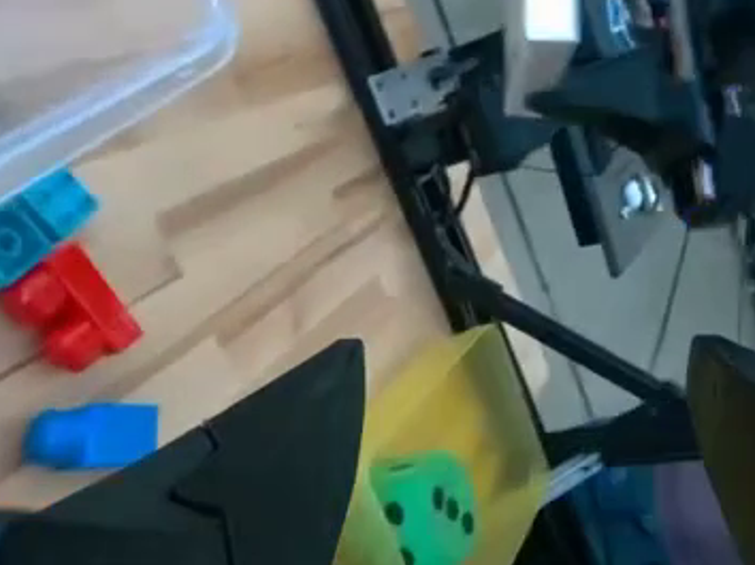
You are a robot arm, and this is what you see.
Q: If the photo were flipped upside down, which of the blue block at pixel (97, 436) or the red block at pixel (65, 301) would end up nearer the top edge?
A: the blue block
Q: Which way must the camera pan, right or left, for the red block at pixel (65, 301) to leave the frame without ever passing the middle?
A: right
